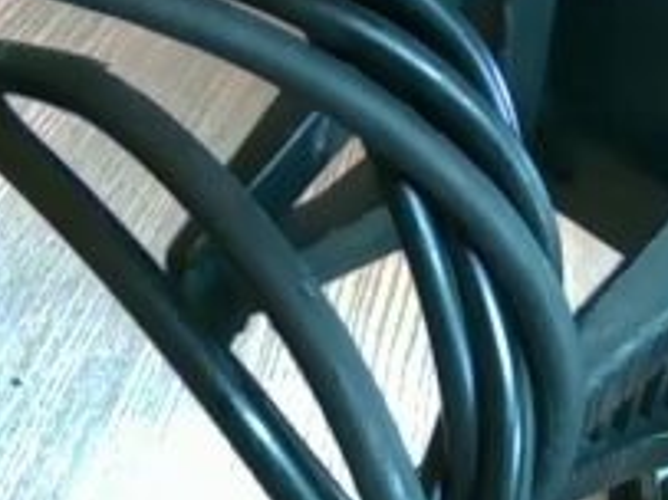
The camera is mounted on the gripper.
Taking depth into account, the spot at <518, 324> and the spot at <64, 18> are 11.4 inches apart.
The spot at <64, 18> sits 13.6 inches from the camera.
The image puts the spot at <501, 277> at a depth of 3.2 inches.
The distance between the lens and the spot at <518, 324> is 3.3 inches.
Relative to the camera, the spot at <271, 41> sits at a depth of 3.0 inches.
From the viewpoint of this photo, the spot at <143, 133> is 3.0 inches away.
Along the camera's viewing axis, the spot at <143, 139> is 3.0 inches out.
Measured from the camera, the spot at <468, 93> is 3.2 inches away.
